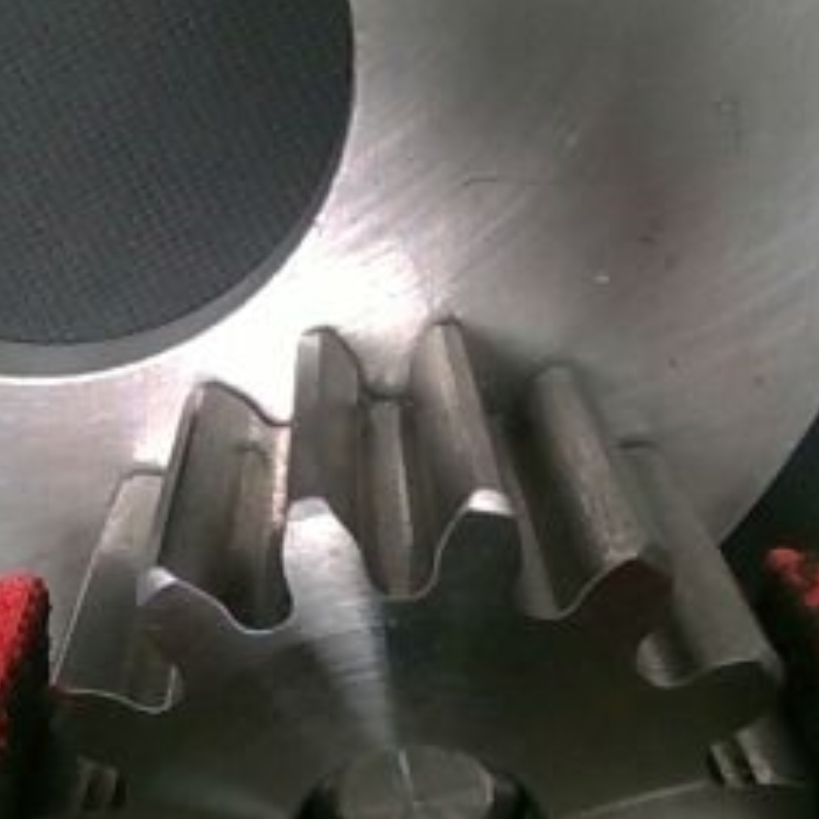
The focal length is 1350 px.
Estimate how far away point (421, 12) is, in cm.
9.9
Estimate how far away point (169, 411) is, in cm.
10.7
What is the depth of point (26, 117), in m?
0.106
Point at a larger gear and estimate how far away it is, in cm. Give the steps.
Position in the image: (425, 733)
Edges: (61, 707), (781, 726)
Apparent span = √((781 - 61)² + (726 - 707)²) = 720 px
Real span ≈ 4.5 cm
Depth = focal length × real span / apparent span = 1350 × 4.5 / 720 = 8.4 cm
